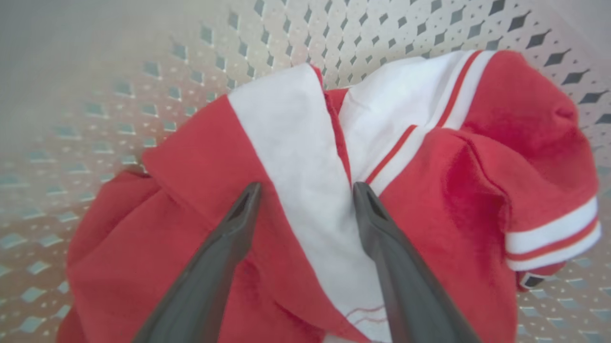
Q1. Which sits in front relative to the camera, the point at (x=511, y=29) or the point at (x=74, y=146)? Reply in plain English.
A1. Weighing the point at (x=511, y=29) against the point at (x=74, y=146) for camera distance, the nearer is the point at (x=74, y=146).

Q2. I'd like the distance from the camera to the point at (x=70, y=152). Answer in mm. Reply in plain English.
A2. The camera depth at the point at (x=70, y=152) is 92 millimetres.

Q3. Find the distance between the point at (x=234, y=51) and the camera. Answer in mm. Reply in plain English.
A3. The camera depth at the point at (x=234, y=51) is 115 millimetres.

Q4. Let me know the depth of the point at (x=338, y=82). Answer in mm. Reply in plain English.
A4. The point at (x=338, y=82) has a depth from the camera of 177 millimetres.

